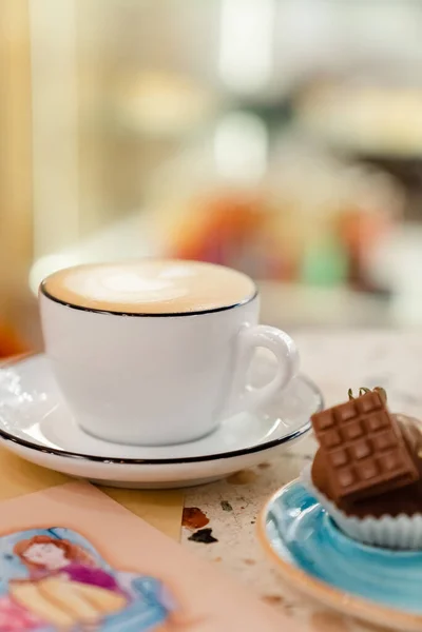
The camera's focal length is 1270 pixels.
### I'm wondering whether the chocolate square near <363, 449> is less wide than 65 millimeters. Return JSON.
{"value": true}

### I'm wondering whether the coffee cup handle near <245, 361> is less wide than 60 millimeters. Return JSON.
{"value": true}

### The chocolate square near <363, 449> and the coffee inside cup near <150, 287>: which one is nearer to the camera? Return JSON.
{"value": "chocolate square"}

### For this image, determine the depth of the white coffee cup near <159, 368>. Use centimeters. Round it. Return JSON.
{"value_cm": 54}

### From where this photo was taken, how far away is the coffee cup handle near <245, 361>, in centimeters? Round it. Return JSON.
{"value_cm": 57}

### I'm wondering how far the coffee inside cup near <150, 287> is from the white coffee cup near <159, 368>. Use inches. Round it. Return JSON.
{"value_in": 2}

